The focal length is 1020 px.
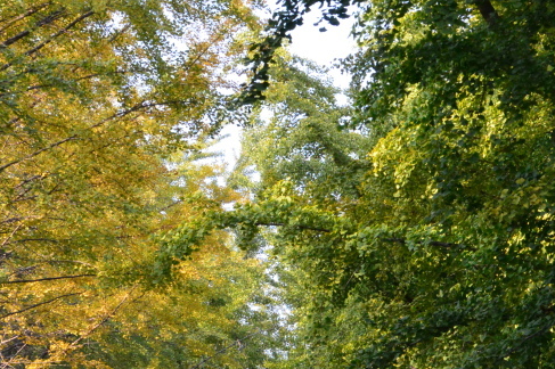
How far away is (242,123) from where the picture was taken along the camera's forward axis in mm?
11214

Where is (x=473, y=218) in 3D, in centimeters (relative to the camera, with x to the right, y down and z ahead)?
(210, 36, 1101)

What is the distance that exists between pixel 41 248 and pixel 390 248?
12.9 feet

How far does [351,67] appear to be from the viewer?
20.0 m

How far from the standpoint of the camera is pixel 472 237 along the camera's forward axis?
10.7m

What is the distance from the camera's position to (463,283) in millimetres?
10581

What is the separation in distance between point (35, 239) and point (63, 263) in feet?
1.85

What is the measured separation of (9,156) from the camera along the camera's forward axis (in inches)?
468

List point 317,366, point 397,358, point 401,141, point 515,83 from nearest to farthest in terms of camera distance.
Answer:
point 515,83
point 397,358
point 401,141
point 317,366

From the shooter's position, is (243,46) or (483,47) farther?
(243,46)

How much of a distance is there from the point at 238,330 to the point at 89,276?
17.2 meters

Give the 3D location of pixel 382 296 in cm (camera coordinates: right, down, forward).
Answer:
(119, 128, 1169)

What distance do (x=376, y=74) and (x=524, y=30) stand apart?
5.07 ft

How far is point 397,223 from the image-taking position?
14170 millimetres

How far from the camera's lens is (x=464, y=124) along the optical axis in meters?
9.53

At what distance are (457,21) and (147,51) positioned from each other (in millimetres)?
3915

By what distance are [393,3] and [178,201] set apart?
1167 centimetres

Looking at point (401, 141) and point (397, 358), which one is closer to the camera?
point (397, 358)

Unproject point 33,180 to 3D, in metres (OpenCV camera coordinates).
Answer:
(-2.75, -0.04, 11.34)

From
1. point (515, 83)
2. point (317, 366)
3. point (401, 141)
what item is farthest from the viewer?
point (317, 366)

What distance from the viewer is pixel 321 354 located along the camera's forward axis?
18755 mm

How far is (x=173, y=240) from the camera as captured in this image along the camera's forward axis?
35.3 feet

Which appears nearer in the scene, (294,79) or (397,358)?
(397,358)
